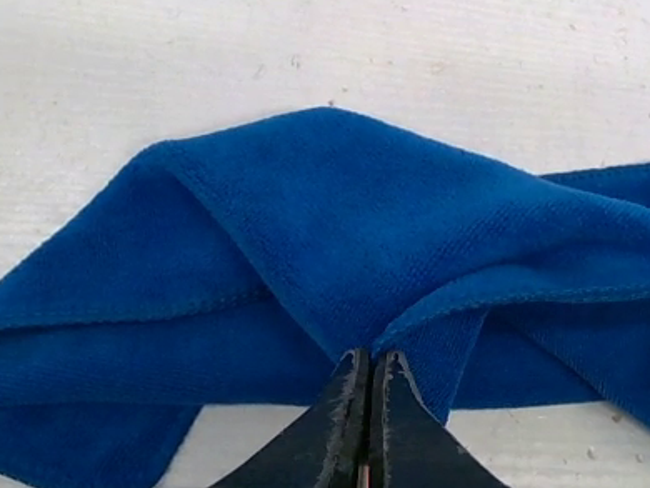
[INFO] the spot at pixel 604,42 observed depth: 23.0cm
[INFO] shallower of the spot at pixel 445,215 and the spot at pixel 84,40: The spot at pixel 445,215
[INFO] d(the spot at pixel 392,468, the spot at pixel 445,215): 10.0cm
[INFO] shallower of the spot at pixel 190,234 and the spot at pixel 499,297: The spot at pixel 499,297
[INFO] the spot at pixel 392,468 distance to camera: 8.1cm
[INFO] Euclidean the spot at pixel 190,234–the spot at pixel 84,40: 7.7cm
